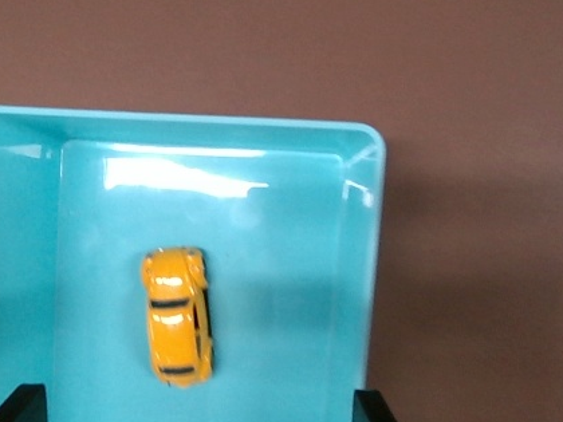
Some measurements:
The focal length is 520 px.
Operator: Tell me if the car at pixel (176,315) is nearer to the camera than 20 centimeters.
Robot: No.
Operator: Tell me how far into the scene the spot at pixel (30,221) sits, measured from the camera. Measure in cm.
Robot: ~36.3 centimeters.
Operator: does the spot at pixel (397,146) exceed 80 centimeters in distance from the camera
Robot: No.
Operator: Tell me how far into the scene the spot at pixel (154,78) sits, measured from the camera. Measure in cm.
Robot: ~39.5 centimeters.
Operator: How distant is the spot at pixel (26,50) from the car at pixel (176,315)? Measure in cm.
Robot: ~24.1 centimeters.
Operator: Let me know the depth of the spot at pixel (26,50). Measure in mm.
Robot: ~395 millimeters.
